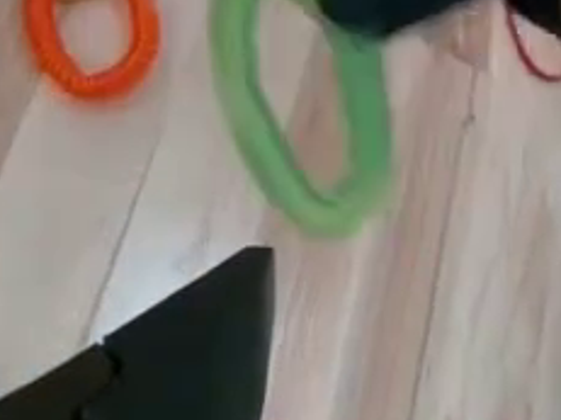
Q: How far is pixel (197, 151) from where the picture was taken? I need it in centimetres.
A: 28.5 cm
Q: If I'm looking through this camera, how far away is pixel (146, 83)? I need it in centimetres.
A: 28.3 cm
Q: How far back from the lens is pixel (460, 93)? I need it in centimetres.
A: 33.4 cm
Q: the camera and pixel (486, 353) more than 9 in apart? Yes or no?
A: yes
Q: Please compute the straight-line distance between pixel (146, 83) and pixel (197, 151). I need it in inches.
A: 1.2 in
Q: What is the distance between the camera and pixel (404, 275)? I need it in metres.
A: 0.308 m
